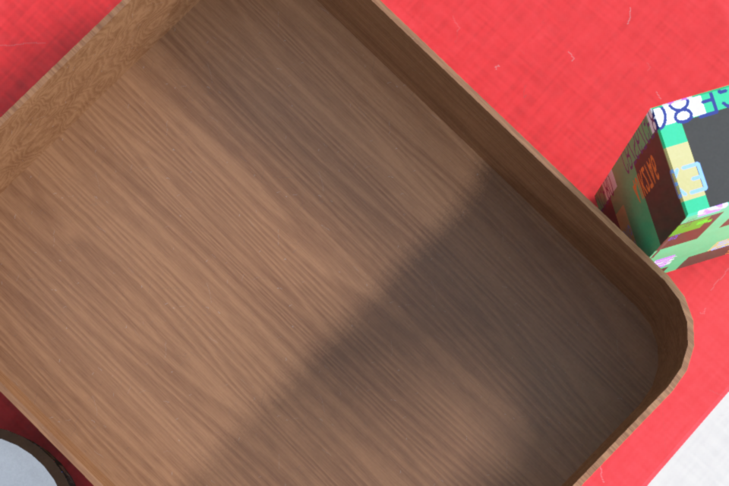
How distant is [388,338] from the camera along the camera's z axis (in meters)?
0.895

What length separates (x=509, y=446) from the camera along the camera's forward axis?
0.889m

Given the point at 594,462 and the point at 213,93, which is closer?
the point at 594,462

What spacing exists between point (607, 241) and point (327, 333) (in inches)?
4.98

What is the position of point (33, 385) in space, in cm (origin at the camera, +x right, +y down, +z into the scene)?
(-13.6, 5.9, 89.1)

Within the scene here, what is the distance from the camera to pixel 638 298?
2.898ft

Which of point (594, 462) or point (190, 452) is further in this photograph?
point (190, 452)

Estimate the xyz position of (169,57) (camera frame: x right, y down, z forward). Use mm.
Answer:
(-82, -78, 913)

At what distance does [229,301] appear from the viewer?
0.897 meters

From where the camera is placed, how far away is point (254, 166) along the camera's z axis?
906mm

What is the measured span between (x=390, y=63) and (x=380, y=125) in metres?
0.027

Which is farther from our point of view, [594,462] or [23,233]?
[23,233]

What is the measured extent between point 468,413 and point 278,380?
8.0 cm

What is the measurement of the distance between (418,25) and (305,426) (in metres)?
0.177

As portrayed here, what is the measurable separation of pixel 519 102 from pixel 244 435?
18.2 centimetres

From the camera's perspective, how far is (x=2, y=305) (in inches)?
35.26

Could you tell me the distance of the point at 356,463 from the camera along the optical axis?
0.887 meters

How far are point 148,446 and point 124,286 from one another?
6.7 cm

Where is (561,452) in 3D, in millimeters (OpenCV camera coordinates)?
(81, 86, 888)

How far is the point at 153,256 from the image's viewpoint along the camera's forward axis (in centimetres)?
90.0

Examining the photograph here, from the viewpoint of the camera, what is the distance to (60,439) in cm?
82.8
